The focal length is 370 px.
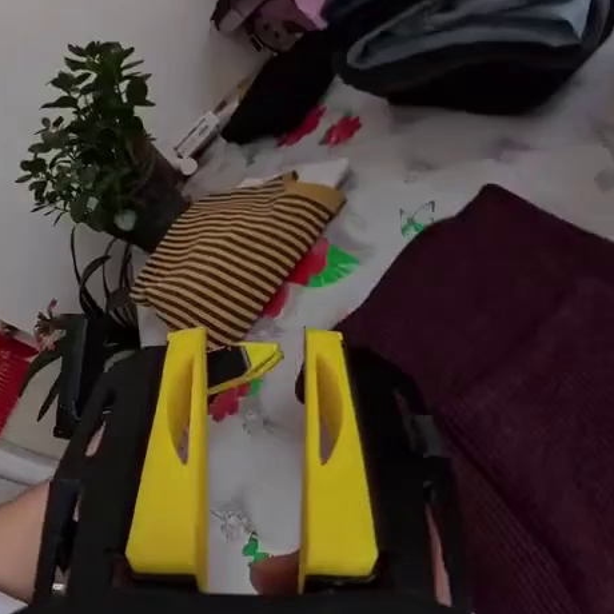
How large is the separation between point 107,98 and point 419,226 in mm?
582

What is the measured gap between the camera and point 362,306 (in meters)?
0.354

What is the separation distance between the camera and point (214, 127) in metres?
0.966

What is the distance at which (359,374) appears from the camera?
0.324 feet

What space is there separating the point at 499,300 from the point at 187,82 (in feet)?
3.430

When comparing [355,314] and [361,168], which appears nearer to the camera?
[355,314]

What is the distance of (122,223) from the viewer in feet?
1.926

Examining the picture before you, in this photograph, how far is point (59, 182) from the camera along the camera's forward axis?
608 mm

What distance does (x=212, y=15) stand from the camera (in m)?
0.823

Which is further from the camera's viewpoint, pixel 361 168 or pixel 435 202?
pixel 361 168

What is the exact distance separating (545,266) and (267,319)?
0.987ft

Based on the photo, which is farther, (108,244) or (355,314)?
(108,244)

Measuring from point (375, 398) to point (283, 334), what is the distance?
0.330 metres

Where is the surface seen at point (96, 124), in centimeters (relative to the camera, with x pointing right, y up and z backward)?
(-38.7, 36.5, -60.7)

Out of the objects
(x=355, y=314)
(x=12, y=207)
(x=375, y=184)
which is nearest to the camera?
(x=355, y=314)

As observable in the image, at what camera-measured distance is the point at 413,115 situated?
48.0cm

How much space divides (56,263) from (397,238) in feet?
3.662

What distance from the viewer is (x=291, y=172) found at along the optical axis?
54.1 cm

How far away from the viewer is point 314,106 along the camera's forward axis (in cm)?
68.4

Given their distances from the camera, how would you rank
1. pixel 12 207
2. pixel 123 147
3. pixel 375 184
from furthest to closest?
pixel 12 207 → pixel 123 147 → pixel 375 184

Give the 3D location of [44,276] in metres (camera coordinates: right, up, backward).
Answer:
(-0.856, 0.118, -1.041)

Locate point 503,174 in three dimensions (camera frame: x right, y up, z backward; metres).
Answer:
(0.198, 0.131, -0.342)

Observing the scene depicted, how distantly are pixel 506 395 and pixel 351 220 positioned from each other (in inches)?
11.00
